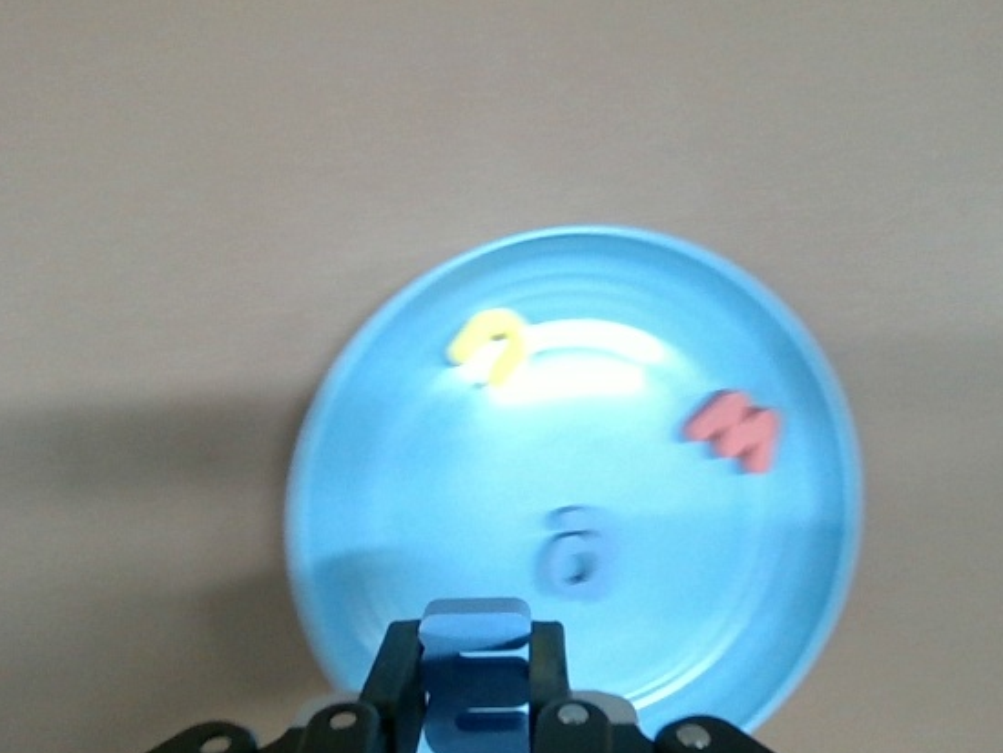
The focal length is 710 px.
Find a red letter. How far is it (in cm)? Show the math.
Location: (732, 427)
Endpoints: (700, 409), (776, 449)
Size in the image = √((776 − 700)² + (449 − 409)²) = 86 px
Actual size ≈ 3.3 cm
Depth = focal length × actual size ÷ size in the image = 710 × 3.3 ÷ 86 = 27.2 cm
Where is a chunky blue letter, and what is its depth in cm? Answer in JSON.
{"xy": [478, 690], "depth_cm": 13.8}
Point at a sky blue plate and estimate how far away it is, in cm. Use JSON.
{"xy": [664, 562], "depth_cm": 26.6}
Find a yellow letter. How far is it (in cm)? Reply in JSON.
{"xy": [496, 321], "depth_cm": 24.4}
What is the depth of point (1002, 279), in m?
0.293
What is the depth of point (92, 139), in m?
0.228
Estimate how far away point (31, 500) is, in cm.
22.9
